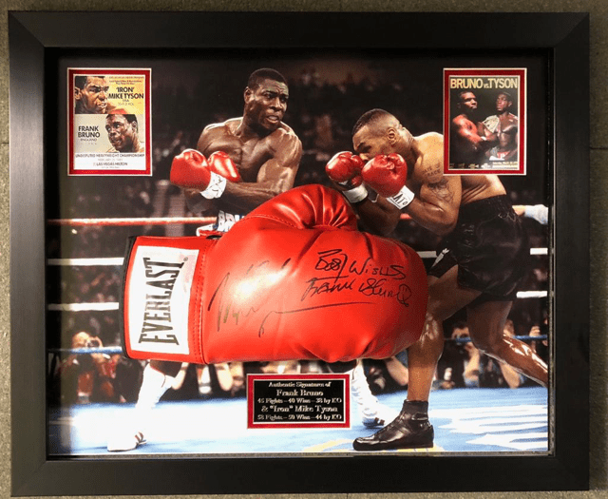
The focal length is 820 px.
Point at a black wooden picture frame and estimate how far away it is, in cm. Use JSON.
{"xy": [260, 36], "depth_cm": 91.0}
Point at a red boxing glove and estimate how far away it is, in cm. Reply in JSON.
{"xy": [275, 287], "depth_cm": 83.6}
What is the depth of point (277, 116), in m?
0.929
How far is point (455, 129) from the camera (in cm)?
93.2
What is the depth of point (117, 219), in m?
0.928
